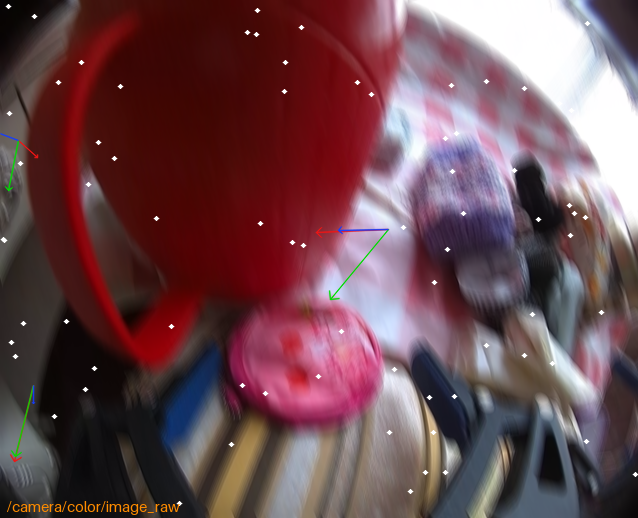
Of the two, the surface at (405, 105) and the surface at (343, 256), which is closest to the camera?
surface at (343, 256)

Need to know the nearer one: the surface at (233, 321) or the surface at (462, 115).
surface at (233, 321)

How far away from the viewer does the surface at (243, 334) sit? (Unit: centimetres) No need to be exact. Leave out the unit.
10

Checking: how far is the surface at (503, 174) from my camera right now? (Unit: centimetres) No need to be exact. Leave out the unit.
24

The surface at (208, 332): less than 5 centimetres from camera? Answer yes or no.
No

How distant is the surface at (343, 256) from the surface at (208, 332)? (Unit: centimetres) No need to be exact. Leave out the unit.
8

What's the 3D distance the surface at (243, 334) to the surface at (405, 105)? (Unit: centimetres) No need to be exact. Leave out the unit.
32

